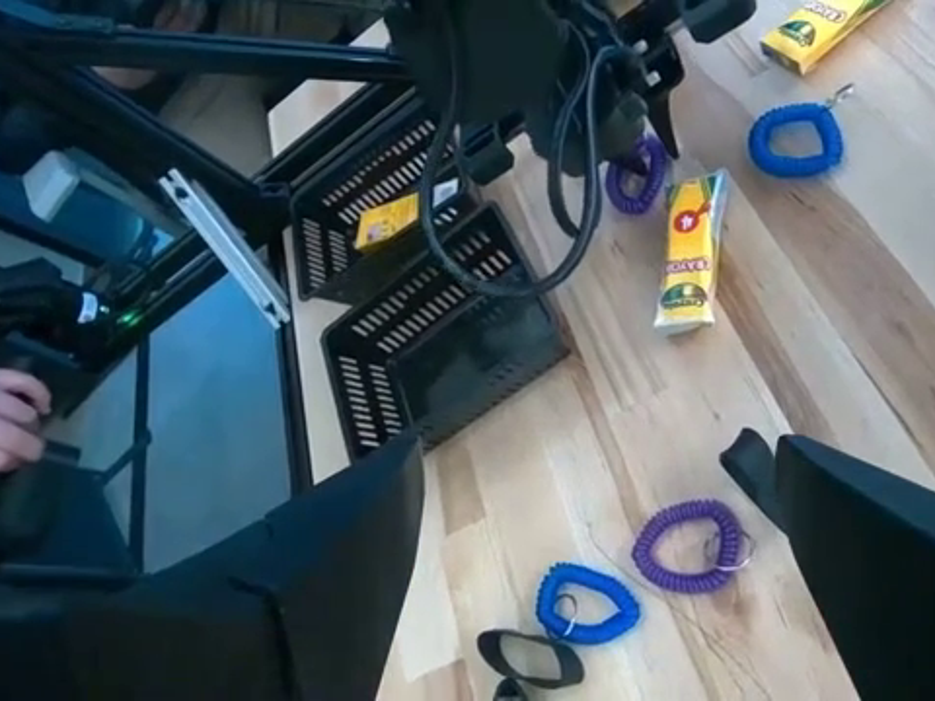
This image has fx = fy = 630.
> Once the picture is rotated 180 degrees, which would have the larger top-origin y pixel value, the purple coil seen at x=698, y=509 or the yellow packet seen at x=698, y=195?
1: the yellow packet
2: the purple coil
1
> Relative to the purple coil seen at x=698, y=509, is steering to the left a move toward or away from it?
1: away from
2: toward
1
